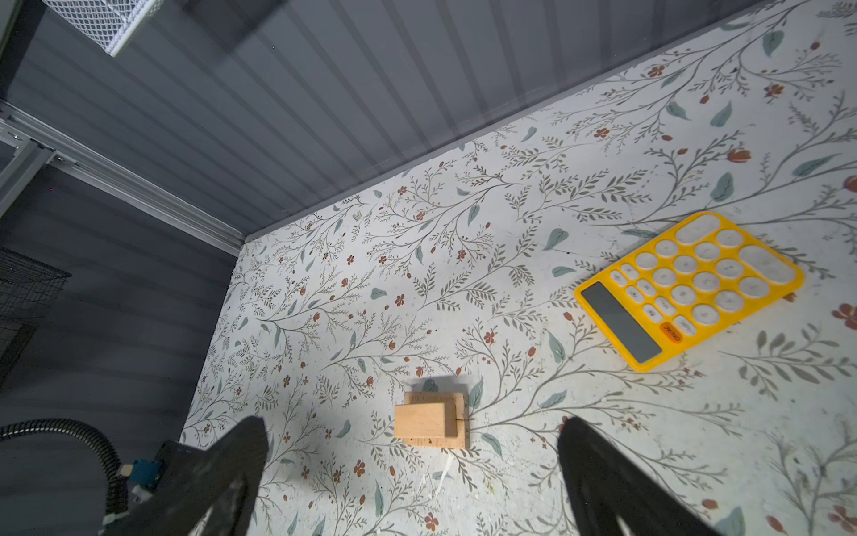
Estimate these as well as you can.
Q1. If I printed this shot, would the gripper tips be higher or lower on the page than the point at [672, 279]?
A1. The gripper tips are lower in the shot.

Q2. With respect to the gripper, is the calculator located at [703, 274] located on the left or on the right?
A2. Right, no doubt.

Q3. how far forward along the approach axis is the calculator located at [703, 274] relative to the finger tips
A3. Looks like 15.9 cm.

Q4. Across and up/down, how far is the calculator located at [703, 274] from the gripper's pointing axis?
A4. Move the gripper 25.0 cm to the right and 3.6 cm down.

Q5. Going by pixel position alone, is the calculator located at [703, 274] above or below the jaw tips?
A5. The calculator located at [703, 274] appears above the jaw tips in the photo.

